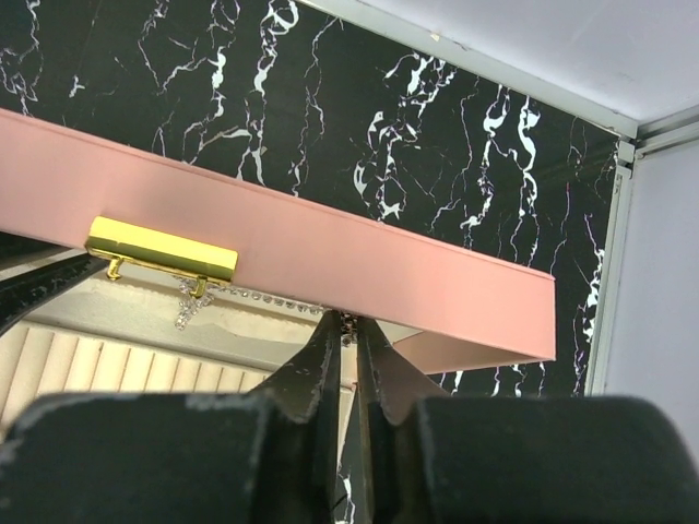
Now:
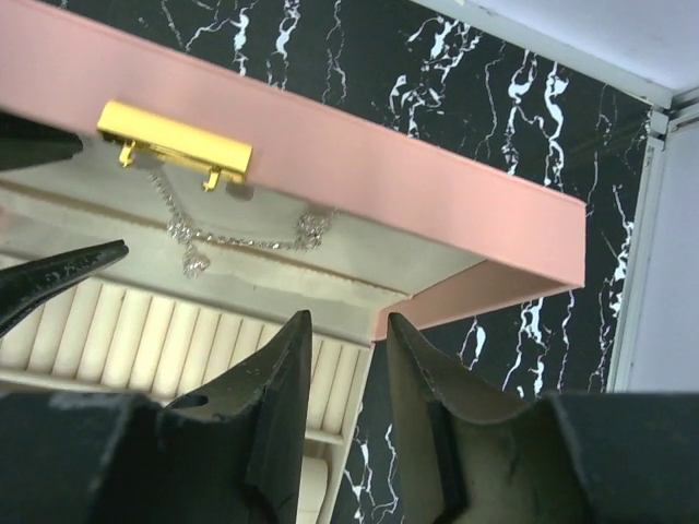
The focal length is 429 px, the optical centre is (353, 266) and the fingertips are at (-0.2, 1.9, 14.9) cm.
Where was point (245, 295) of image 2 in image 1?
[226, 343]
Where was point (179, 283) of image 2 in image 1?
[160, 334]
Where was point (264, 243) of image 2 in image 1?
[247, 295]
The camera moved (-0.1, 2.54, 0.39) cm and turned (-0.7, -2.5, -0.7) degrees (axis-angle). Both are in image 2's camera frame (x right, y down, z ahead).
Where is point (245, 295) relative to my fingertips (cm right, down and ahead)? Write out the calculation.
Match in image 1: (226, 343)
Lens distortion: small
Without the rotation = (226, 343) rotated by (0.7, 2.5, 0.7) degrees = (245, 335)
Parallax in y = 335 - 295 = 40 px
Pixels from centre = 335 - 266 = 69 px
Depth = (focal length · move down - pixels from centre · move ahead) / parallax = (429 · 2.54 - 69 · 0.39) / 40 = (1089.66 - 26.91) / 40 = 1062.75 / 40 = 26.6 cm
Right of the camera = (x - centre x) · depth / focal length = (245 - 353) · 26.6 / 429 = -6.7 cm
Down from the camera = (y - centre y) · depth / focal length = (295 - 266) · 26.6 / 429 = 1.8 cm
From the fingertips = (right, down, depth) - fingertips = (-6.7, 1.8, 26.6) - (-0.2, 1.9, 14.9) = (-6.5, -0.1, 11.7) cm
Is that point where the fingertips would close? no
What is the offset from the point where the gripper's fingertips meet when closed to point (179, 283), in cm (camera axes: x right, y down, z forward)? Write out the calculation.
Match in image 1: (160, 334)
Lens distortion: small
Without the rotation = (160, 334) rotated by (0.7, 2.5, 0.7) degrees = (182, 325)
Parallax in y = 325 - 283 = 42 px
Pixels from centre = 325 - 266 = 59 px
Depth = (focal length · move down - pixels from centre · move ahead) / parallax = (429 · 2.54 - 59 · 0.39) / 42 = (1089.66 - 23.01) / 42 = 1066.65 / 42 = 25.4 cm
Right of the camera = (x - centre x) · depth / focal length = (179 - 353) · 25.4 / 429 = -10.3 cm
Down from the camera = (y - centre y) · depth / focal length = (283 - 266) · 25.4 / 429 = 1.0 cm
From the fingertips = (right, down, depth) - fingertips = (-10.3, 1.0, 25.4) - (-0.2, 1.9, 14.9) = (-10.1, -0.9, 10.5) cm
Is that point where the fingertips would close? no
